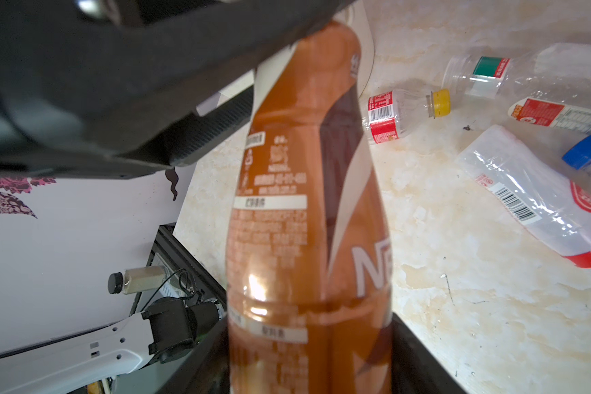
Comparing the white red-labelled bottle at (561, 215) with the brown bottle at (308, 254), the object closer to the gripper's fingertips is the brown bottle.
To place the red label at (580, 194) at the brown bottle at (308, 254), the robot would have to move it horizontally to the left in the image.
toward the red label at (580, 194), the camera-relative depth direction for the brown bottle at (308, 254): farther
